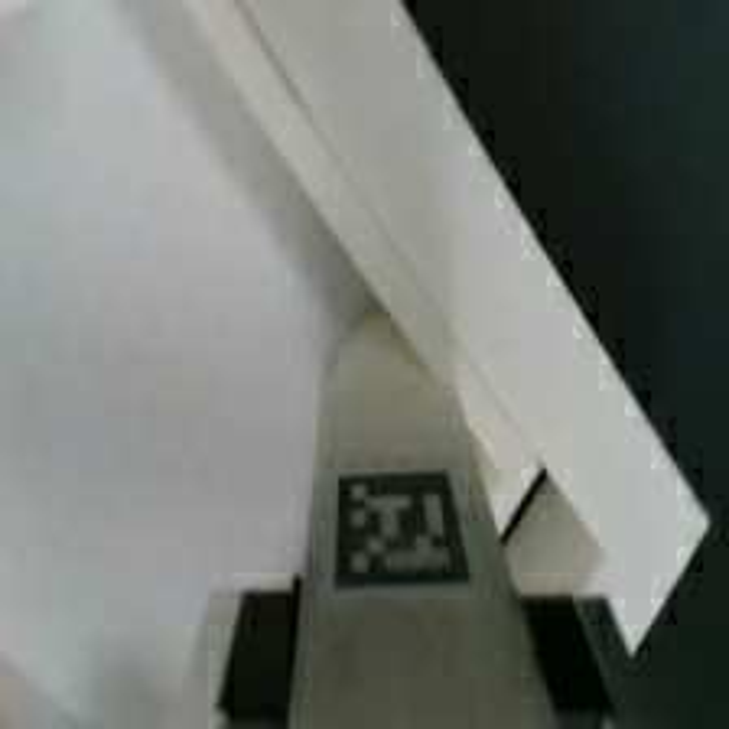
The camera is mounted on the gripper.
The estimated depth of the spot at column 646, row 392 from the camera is 151mm.
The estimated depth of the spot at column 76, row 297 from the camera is 133mm.
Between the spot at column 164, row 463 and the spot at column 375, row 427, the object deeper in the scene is the spot at column 164, row 463.
